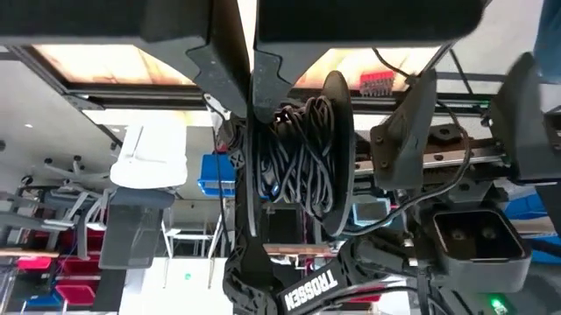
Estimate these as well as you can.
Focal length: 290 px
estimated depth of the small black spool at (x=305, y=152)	12.5 centimeters
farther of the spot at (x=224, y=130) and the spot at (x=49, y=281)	the spot at (x=49, y=281)
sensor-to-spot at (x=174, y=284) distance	408.0 centimeters
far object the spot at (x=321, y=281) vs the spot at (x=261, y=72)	the spot at (x=321, y=281)
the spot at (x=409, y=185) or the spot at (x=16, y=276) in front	the spot at (x=409, y=185)
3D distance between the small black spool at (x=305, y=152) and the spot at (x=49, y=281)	468.0 centimeters
